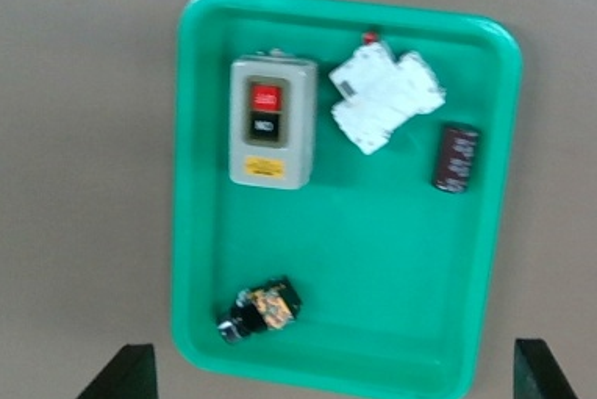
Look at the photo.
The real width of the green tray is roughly 10.4 inches.
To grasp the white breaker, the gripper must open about 3.2 inches.
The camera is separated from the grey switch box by 17.7 inches.
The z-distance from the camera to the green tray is 21.2 inches.
